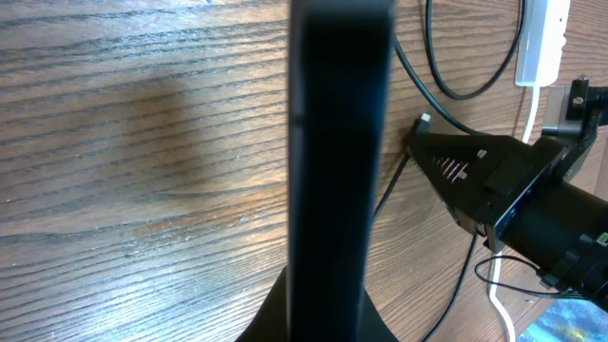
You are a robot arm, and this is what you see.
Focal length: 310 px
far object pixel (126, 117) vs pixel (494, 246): Pixel (494, 246).
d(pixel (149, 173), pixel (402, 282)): 272 mm.
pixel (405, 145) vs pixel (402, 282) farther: Pixel (402, 282).
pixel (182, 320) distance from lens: 196 mm.
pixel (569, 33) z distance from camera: 427 mm.
